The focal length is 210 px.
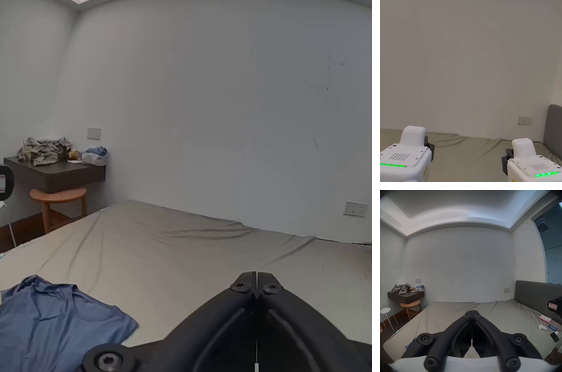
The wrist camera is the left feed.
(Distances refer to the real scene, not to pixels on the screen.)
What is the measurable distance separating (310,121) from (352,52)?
632 mm

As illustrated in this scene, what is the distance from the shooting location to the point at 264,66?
1.227 meters

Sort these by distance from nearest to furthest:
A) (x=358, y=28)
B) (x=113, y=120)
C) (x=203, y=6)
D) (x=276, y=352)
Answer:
(x=276, y=352)
(x=358, y=28)
(x=203, y=6)
(x=113, y=120)

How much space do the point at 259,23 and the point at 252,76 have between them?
0.439m

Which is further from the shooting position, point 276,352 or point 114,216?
point 114,216

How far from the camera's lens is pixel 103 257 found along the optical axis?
3.121ft

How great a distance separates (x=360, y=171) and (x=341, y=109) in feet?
1.484

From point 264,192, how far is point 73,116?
1.908 meters

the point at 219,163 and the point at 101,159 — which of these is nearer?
the point at 219,163

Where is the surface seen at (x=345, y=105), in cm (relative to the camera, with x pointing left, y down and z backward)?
(-100.6, -54.5, -105.4)

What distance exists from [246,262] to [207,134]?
0.880 meters

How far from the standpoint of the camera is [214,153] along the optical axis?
4.777 feet

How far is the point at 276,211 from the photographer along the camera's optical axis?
4.448ft

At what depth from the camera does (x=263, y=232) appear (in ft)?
4.440

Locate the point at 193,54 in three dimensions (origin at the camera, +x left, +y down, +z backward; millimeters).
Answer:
(9, -955, -1406)

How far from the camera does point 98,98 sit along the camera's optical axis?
5.843ft

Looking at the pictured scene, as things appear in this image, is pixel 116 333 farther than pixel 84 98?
No

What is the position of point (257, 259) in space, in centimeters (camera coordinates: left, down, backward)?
(-35.2, 38.6, -102.2)

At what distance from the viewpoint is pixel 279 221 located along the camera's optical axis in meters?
1.356

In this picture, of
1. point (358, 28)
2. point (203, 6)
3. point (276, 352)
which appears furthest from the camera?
point (203, 6)

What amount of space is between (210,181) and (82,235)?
89.8 centimetres

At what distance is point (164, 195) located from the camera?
1.663 meters

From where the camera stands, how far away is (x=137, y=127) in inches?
65.50
